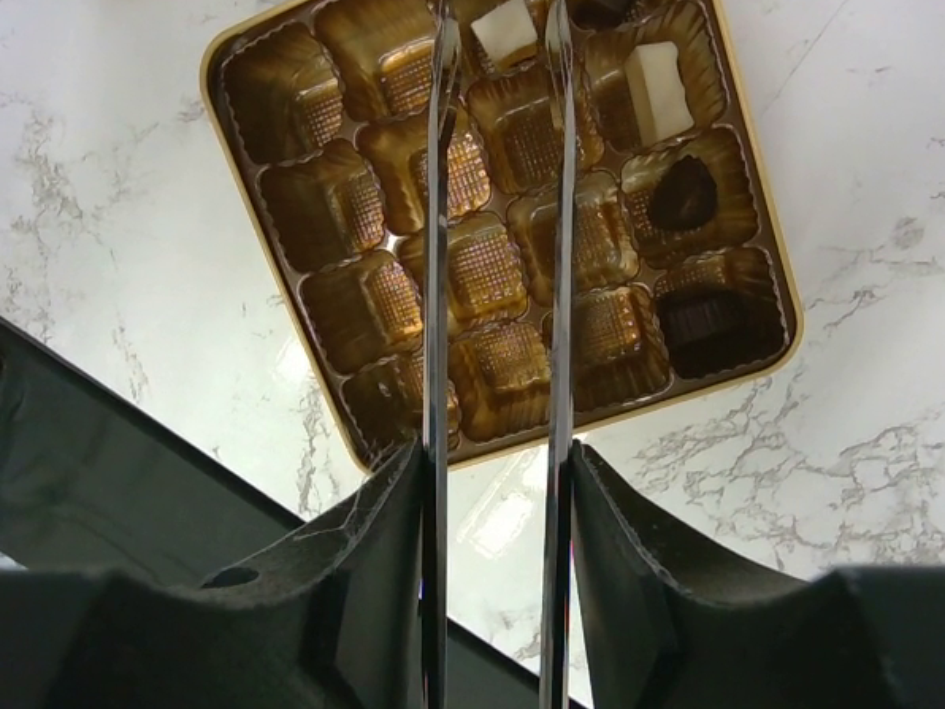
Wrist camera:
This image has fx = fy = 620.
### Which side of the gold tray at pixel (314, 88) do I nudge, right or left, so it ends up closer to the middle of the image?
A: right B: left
B

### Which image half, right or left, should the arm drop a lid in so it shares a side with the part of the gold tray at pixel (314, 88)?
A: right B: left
B

